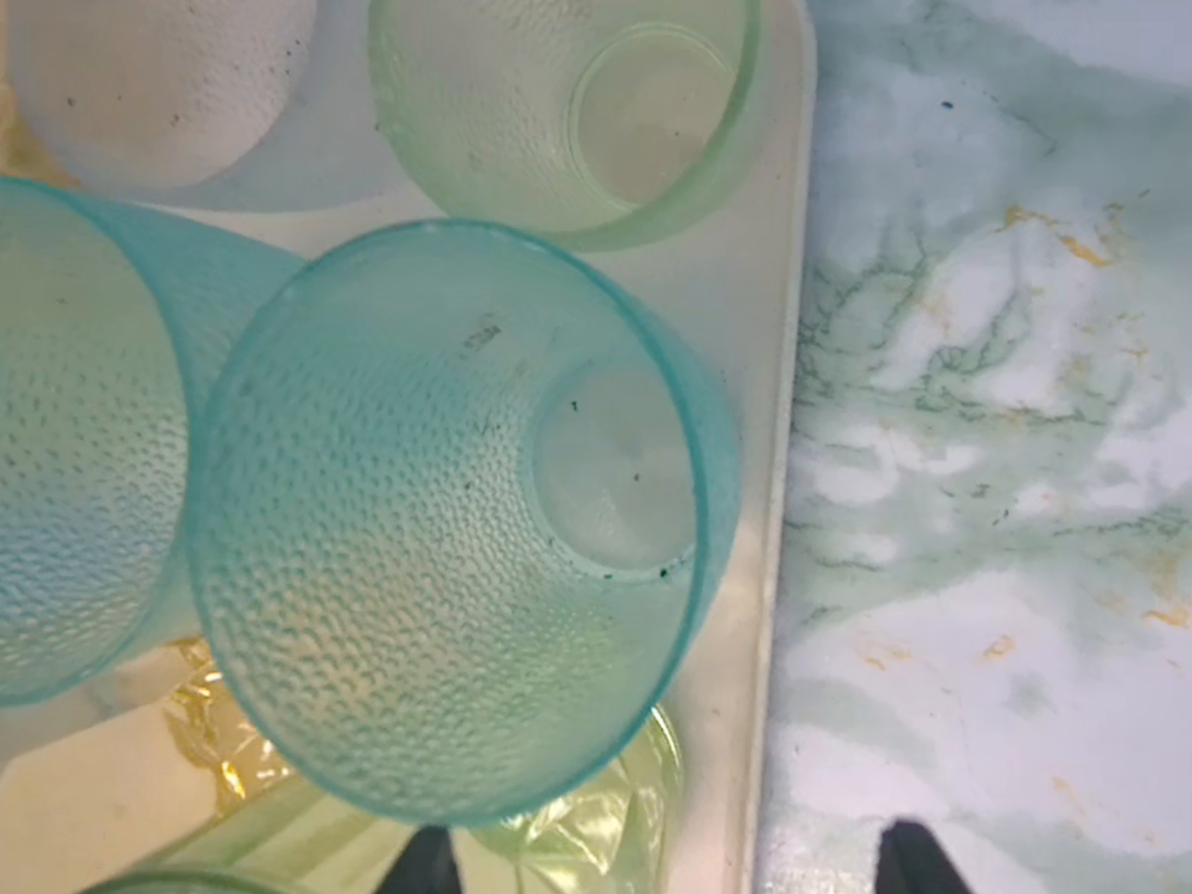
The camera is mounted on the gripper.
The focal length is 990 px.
If a printed copy of the photo were rotated by 180 degrees twice, where would the teal tumbler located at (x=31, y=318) be, left or right?
Answer: Left.
Seen by the camera, which item is not farther left, the cup or the teal tumbler?
Answer: The cup.
Calling sorted(objects, key=lambda o: o.y) on pixel coordinates with y pointing down, which is last, the cup or the teal tumbler?
Answer: The cup.
